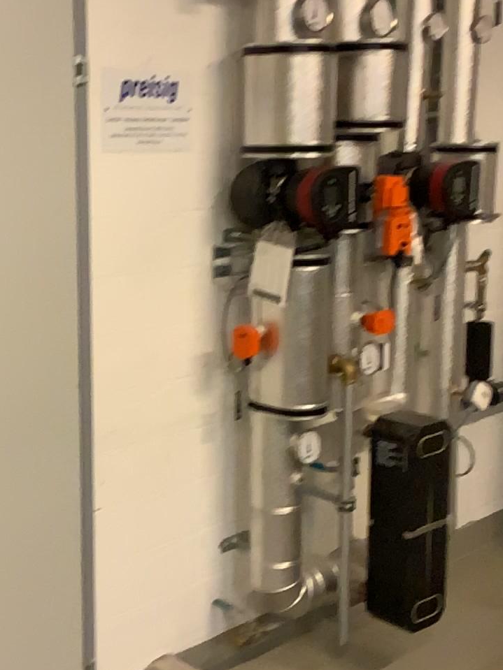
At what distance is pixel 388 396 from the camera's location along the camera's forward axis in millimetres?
3310

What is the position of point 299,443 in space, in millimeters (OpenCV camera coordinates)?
(126, 289, 2989)

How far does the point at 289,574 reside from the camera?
3.16 m

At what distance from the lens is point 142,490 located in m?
2.93

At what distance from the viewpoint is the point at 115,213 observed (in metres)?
2.73

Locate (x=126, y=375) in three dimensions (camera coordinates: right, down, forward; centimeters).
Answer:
(-32, 10, 282)

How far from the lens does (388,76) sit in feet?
9.74

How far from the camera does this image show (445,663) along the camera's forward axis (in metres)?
3.32

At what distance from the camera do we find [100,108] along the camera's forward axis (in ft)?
8.71

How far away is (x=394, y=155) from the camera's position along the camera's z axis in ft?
10.1

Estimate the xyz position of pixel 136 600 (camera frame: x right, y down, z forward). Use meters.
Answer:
(-0.31, 0.71, 2.99)

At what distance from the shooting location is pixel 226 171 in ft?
9.70
